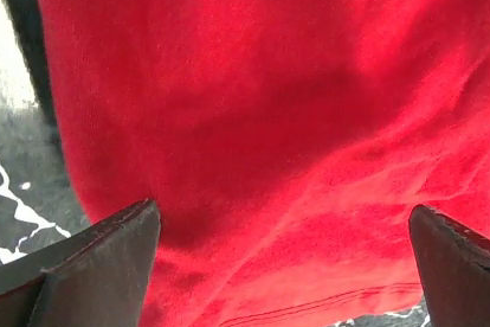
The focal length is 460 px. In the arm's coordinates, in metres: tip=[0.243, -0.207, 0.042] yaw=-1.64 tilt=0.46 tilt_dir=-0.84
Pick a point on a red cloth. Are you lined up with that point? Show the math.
Red cloth: pixel (292, 52)
Where the gripper would land: (271, 191)
Gap right in the image: about 0.010 m
Gap up in the image: about 0.047 m
Image right, in the arm's axes = (cos(yaw), sin(yaw)) = (cos(-1.64), sin(-1.64)) = (-0.069, -0.998)
Image up, in the arm's axes = (-sin(yaw), cos(yaw)) = (0.998, -0.069)
Move = gap right * image right + gap up * image up = 0.010 * (-0.069, -0.998) + 0.047 * (0.998, -0.069) = (0.046, -0.013) m
New position = tip + move = (0.243, -0.207) + (0.046, -0.013) = (0.289, -0.220) m
Distance to move = sqrt(0.046^2 + (-0.013)^2) = 0.048 m
Lined up (within 0.02 m)? 0.048 >= 0.02, so no
